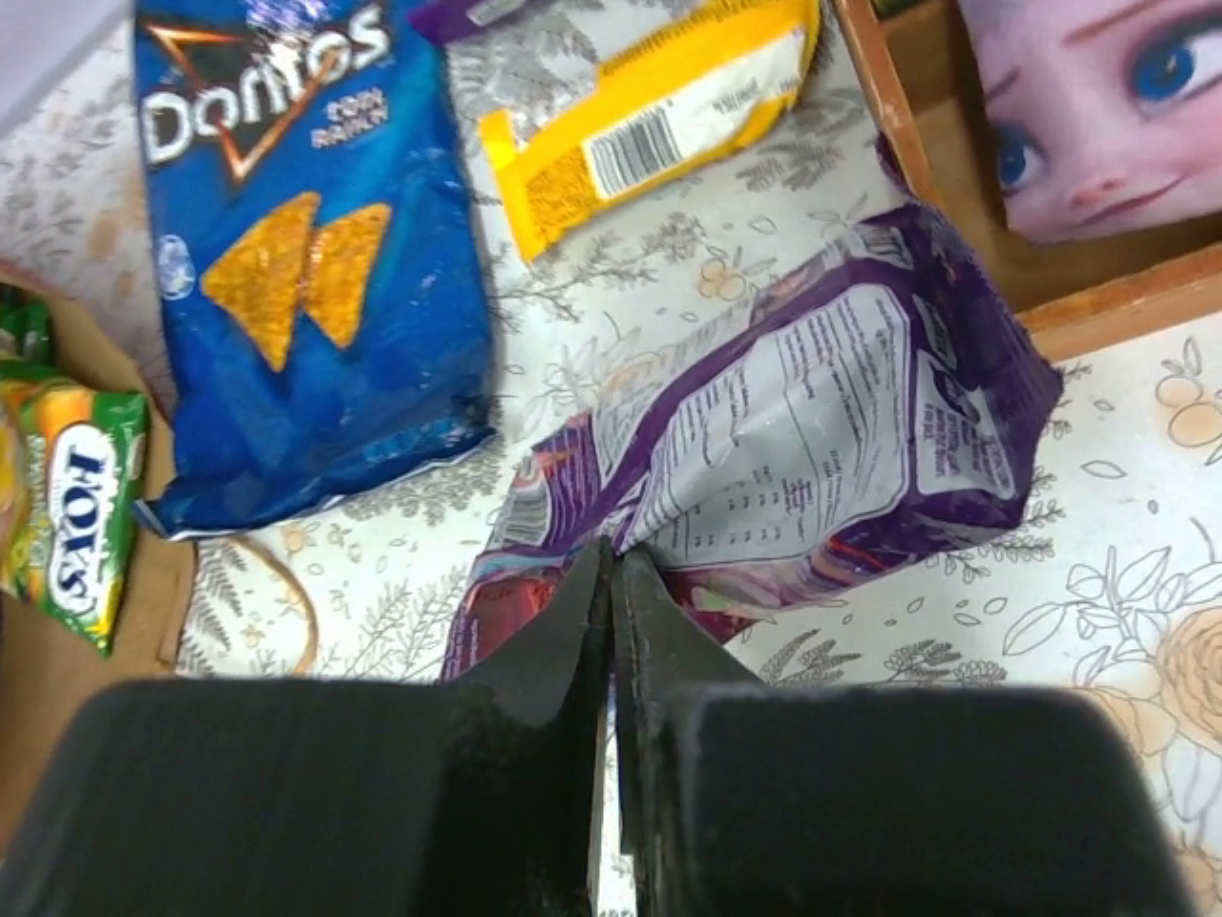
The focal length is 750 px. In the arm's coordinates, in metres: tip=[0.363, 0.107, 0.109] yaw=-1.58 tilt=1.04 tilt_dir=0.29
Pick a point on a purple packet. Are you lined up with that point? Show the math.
Purple packet: at (837, 434)
Going straight down, the gripper lands at: (760, 552)
Gap right in the picture ≈ 0.046 m
Gap up in the picture ≈ 0.021 m
Picture right, in the arm's axes = (cos(yaw), sin(yaw)) = (cos(-1.58), sin(-1.58)) = (-0.009, -1.000)
Picture up, in the arm's axes = (-sin(yaw), cos(yaw)) = (1.000, -0.009)
Move = gap right * picture right + gap up * picture up = 0.046 * (-0.009, -1.000) + 0.021 * (1.000, -0.009) = (0.021, -0.046) m
Target = tip + move = (0.363, 0.107) + (0.021, -0.046) = (0.384, 0.061) m
Length of the move = sqrt(0.021^2 + (-0.046)^2) = 0.051 m
Lined up (within 0.02 m)? 0.051 >= 0.02, so no
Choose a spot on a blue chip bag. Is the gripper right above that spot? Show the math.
Blue chip bag: at (329, 335)
Going straight down, the gripper lands at: (760, 552)
Gap right in the picture ≈ -0.176 m
Gap up in the picture ≈ 0.088 m
Picture right, in the arm's axes = (cos(yaw), sin(yaw)) = (cos(-1.58), sin(-1.58)) = (-0.009, -1.000)
Picture up, in the arm's axes = (-sin(yaw), cos(yaw)) = (1.000, -0.009)
Move = gap right * picture right + gap up * picture up = -0.176 * (-0.009, -1.000) + 0.088 * (1.000, -0.009) = (0.090, 0.175) m
Target = tip + move = (0.363, 0.107) + (0.090, 0.175) = (0.453, 0.282) m
Length of the move = sqrt(0.090^2 + 0.175^2) = 0.197 m
Lined up (within 0.02 m)? 0.197 >= 0.02, so no
